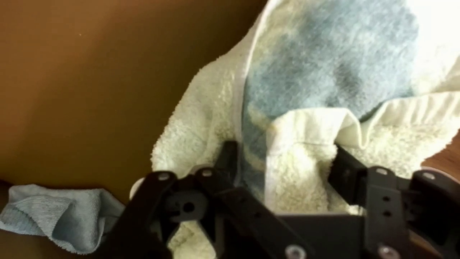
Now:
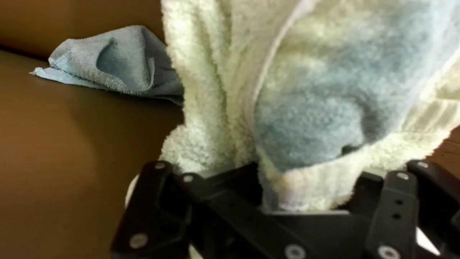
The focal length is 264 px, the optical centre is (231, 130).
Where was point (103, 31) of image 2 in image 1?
[64, 188]
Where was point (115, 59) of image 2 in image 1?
[71, 218]
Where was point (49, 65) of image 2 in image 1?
[7, 200]
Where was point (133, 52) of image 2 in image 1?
[87, 216]
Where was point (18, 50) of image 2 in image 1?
out of view
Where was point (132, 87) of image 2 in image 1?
[80, 248]
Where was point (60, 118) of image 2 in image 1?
out of view
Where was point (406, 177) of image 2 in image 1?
on the gripper
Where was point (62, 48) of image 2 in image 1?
[25, 191]
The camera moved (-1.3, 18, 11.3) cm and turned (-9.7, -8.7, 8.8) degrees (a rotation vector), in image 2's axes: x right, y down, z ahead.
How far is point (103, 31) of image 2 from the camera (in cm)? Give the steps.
In image 1: (64, 188)
Lens distortion: small
With the camera's turn undone = (64, 188) rotated by (9.7, 8.7, -8.8) degrees = (125, 159)
Parallax in y = 159 - 31 = 128 px
Pixels from centre = 159 - 130 = 29 px
Depth = (focal length · move down - pixels from centre · move ahead) / parallax = (264 · 18 - 29 · 11.3) / 128 = (4752 - 327.7) / 128 = 4424.3 / 128 = 34.6 cm
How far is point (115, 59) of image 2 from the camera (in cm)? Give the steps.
In image 1: (71, 218)
Lens distortion: small
With the camera's turn undone = (71, 218) rotated by (9.7, 8.7, -8.8) degrees = (137, 184)
Parallax in y = 184 - 59 = 125 px
Pixels from centre = 184 - 130 = 54 px
Depth = (focal length · move down - pixels from centre · move ahead) / parallax = (264 · 18 - 54 · 11.3) / 125 = (4752 - 610.2) / 125 = 4141.8 / 125 = 33.1 cm
